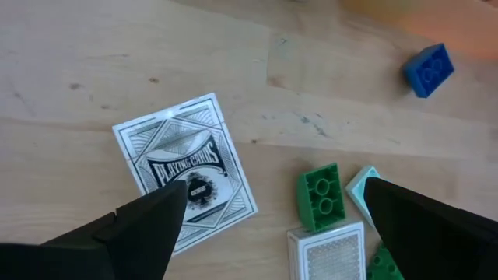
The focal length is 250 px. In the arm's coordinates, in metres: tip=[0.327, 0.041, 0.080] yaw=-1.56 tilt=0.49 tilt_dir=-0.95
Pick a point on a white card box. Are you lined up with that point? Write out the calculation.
White card box: at (185, 169)
Spot straight below the gripper: (226, 163)
Error right in the image: about -0.027 m
Error up in the image: about -0.002 m
Image right, in the arm's axes = (cos(yaw), sin(yaw)) = (cos(-1.56), sin(-1.56)) = (0.011, -1.000)
Image up, in the arm's axes = (-sin(yaw), cos(yaw)) = (1.000, 0.011)
Move = error right * image right + error up * image up = -0.027 * (0.011, -1.000) + (-0.002) * (1.000, 0.011) = (-0.002, 0.027) m
Target = tip + move = (0.327, 0.041) + (-0.002, 0.027) = (0.325, 0.068) m
Length of the move = sqrt((-0.002)^2 + 0.027^2) = 0.027 m
Lined up (within 0.02 m)? 0.027 >= 0.02, so no
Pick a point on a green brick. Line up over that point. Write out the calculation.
Green brick: at (320, 197)
Spot straight below the gripper: (226, 163)
Error right in the image: about 0.076 m
Error up in the image: about -0.031 m
Image right, in the arm's axes = (cos(yaw), sin(yaw)) = (cos(-1.56), sin(-1.56)) = (0.011, -1.000)
Image up, in the arm's axes = (-sin(yaw), cos(yaw)) = (1.000, 0.011)
Move = error right * image right + error up * image up = 0.076 * (0.011, -1.000) + (-0.031) * (1.000, 0.011) = (-0.030, -0.076) m
Target = tip + move = (0.327, 0.041) + (-0.030, -0.076) = (0.297, -0.035) m
Length of the move = sqrt((-0.030)^2 + (-0.076)^2) = 0.082 m
Lined up before the move (within 0.02 m)? 0.082 >= 0.02, so no
